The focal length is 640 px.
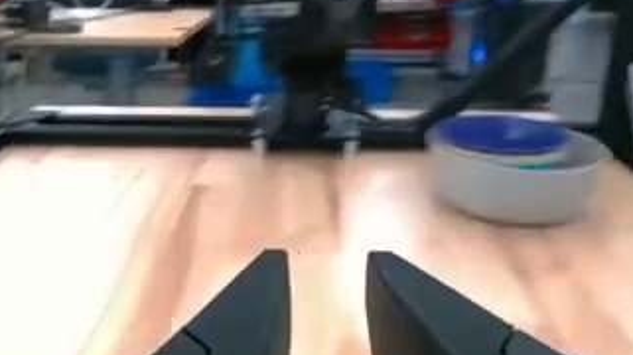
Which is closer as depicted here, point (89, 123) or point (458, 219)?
point (458, 219)

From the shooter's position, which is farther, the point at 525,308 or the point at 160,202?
the point at 160,202

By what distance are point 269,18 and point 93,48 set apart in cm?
176.2

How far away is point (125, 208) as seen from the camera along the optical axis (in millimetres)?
619

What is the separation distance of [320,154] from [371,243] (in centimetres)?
23.6

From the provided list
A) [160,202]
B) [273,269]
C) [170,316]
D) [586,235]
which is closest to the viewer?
[273,269]

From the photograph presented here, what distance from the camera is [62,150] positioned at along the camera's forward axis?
77.7cm

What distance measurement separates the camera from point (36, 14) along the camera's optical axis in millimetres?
2291

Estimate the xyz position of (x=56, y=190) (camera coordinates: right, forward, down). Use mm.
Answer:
(-277, 660, 14)

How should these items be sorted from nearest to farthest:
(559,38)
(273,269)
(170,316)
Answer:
(273,269), (170,316), (559,38)

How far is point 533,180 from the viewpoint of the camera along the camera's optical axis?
58.1 cm

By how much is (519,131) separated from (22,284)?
1.603 ft

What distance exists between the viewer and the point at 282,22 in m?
0.54

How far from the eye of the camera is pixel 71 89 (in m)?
3.11

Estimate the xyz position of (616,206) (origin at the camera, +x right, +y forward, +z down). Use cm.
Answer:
(29.6, 65.4, 2.8)

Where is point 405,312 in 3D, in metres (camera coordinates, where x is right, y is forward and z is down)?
(0.011, 0.082, 0.017)

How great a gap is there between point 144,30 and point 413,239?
1.92 metres

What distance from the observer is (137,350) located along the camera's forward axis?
16.04 inches

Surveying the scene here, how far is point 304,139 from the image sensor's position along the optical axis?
0.79 m

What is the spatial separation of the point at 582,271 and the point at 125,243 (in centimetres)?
37.9

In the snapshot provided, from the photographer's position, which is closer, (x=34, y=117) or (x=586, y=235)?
(x=586, y=235)

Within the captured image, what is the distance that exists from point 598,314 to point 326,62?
42.4 cm

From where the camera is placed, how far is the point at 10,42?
7.014ft
